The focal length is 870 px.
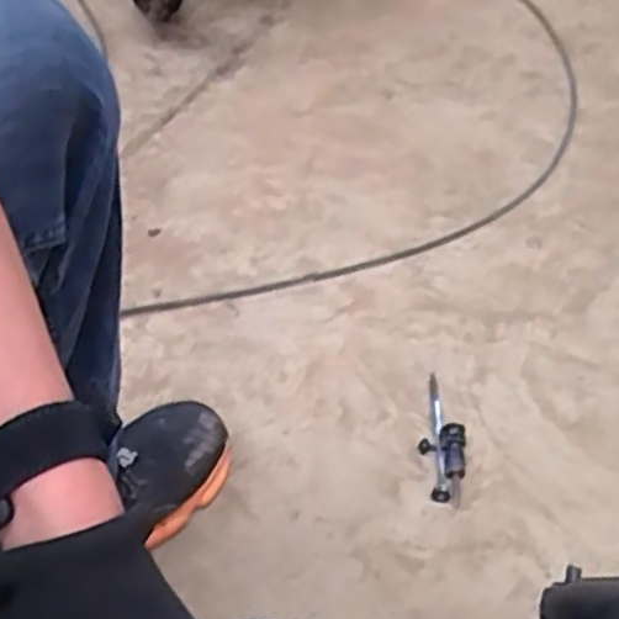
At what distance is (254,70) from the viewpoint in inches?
49.04

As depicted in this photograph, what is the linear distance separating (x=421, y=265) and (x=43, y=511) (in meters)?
0.71

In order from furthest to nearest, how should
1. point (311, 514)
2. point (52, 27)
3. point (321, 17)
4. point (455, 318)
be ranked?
point (321, 17) → point (455, 318) → point (311, 514) → point (52, 27)

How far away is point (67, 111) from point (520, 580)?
511 mm

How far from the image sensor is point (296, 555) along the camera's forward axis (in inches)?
29.90

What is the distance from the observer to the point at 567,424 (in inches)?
31.77

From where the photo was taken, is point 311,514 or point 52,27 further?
point 311,514

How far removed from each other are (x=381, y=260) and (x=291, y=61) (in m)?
0.42

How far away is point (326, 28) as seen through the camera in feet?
4.08

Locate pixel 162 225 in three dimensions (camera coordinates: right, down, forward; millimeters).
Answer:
(-165, -92, 1024)

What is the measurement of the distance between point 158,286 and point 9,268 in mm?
638

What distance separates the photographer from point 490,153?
41.39 inches

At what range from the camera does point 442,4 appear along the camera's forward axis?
1339mm

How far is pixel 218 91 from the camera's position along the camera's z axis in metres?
1.19

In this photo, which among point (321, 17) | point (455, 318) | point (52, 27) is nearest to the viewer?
point (52, 27)

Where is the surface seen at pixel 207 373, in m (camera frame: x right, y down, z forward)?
(-0.100, 0.065, 0.876)

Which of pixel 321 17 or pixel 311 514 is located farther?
pixel 321 17

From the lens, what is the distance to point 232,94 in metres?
1.17

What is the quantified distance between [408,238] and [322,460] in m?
0.30

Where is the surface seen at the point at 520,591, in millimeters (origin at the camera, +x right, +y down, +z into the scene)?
(176, 234, 695)

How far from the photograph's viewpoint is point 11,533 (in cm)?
28.3

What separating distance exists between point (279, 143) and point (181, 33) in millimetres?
281
